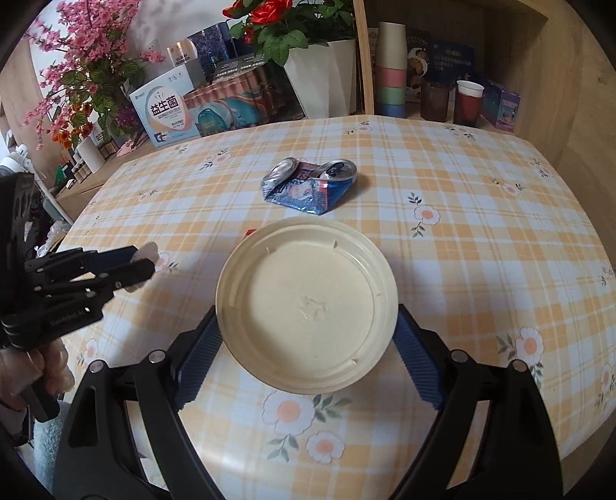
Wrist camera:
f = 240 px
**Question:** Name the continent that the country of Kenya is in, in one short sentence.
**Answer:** Kenya is in Africa.

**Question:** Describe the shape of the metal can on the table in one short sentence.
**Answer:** The can is crushed and bent, with its middle squashed in.

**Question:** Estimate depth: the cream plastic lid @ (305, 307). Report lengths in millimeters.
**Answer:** 120mm

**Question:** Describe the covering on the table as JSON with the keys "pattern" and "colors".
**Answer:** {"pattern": "plaid with flowers", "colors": ["white", "orange", "pink", "green"]}

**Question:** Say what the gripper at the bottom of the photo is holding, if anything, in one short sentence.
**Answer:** The gripper is holding a round cream lid or plate between its two jaws.

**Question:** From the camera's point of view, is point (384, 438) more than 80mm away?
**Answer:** yes

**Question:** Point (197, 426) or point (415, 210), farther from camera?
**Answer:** point (415, 210)

